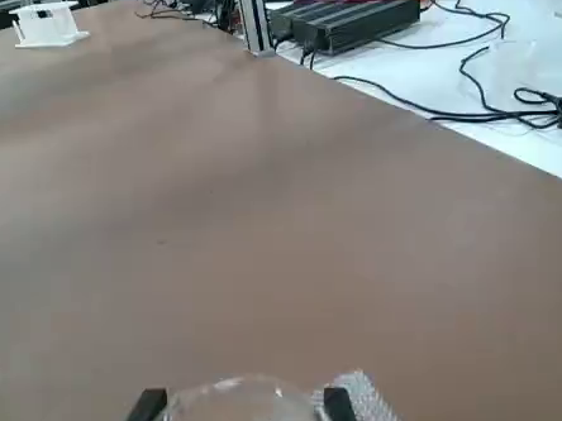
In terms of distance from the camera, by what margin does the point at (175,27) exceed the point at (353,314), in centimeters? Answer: 97.5
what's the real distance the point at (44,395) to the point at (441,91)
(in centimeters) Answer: 64.3
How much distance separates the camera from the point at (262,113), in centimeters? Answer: 76.4
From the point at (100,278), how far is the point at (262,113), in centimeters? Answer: 38.8
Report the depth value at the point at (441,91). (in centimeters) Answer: 73.7
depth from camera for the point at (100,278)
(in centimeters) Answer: 48.1
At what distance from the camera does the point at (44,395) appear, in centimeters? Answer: 37.0
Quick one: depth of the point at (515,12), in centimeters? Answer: 100.1
